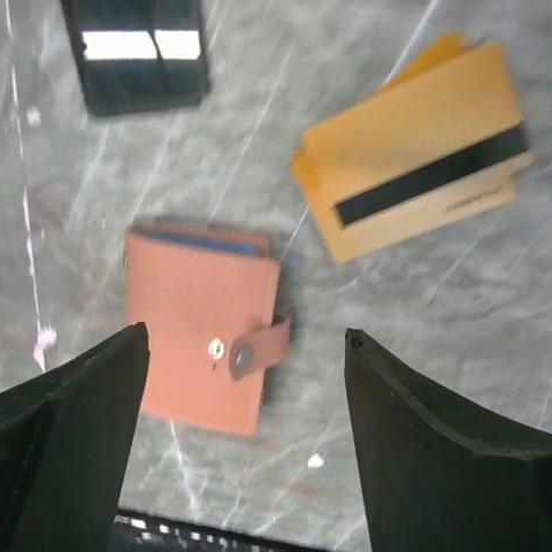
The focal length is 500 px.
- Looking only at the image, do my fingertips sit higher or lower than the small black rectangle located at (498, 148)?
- lower
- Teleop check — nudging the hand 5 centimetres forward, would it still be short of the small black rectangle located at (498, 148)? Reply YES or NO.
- YES
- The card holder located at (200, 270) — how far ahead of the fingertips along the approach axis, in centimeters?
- 7.4 centimetres
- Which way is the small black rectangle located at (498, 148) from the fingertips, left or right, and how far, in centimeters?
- right: 10.6 centimetres
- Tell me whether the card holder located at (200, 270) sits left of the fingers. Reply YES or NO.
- YES
